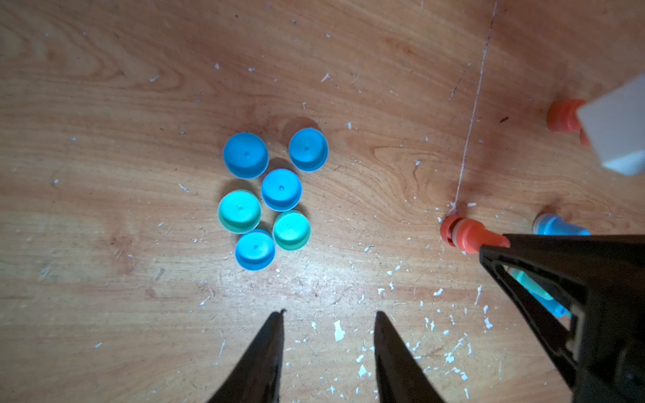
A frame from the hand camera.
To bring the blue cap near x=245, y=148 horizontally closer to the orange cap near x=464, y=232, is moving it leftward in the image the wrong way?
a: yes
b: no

a

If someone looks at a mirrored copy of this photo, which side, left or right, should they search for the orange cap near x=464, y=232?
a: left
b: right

a

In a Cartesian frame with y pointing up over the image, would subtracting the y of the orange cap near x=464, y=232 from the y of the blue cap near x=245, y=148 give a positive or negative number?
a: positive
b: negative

a

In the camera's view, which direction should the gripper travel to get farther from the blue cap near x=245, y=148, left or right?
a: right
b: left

a

